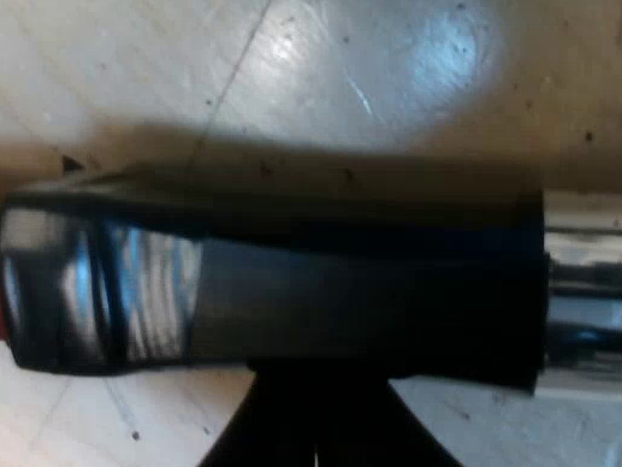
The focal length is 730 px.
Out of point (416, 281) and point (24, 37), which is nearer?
point (416, 281)

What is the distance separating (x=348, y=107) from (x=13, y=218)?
0.047m

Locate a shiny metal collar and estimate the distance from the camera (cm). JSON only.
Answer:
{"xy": [597, 303], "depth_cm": 8.1}

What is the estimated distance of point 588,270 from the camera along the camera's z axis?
82mm

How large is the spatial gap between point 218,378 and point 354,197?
0.142ft

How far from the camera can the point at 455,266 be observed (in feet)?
0.281

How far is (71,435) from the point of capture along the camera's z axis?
14.3 cm

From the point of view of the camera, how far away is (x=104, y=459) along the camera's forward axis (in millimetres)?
144

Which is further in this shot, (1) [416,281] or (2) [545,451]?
(2) [545,451]

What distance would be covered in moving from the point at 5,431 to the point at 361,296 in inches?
3.78

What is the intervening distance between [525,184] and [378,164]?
20mm

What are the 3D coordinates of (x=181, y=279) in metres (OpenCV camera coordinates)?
(-0.017, 0.006, 0.094)

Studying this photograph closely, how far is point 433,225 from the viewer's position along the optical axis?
90 mm

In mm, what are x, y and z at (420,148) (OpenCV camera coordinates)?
(15, -12, 101)

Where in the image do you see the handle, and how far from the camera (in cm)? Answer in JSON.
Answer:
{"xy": [326, 291], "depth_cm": 9.0}

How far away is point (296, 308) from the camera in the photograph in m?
0.091

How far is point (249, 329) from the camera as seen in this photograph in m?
0.093

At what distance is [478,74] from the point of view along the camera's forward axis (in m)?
0.095
